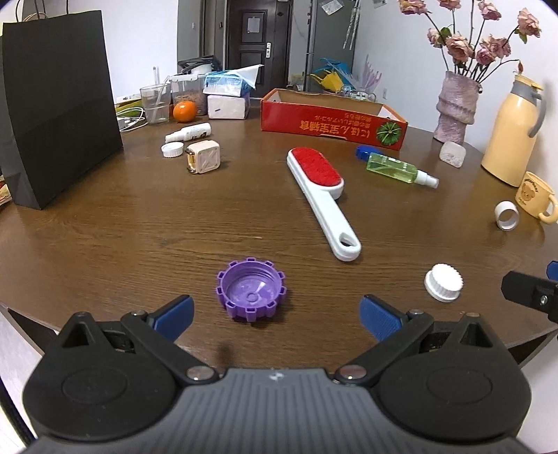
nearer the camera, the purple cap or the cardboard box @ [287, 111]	the purple cap
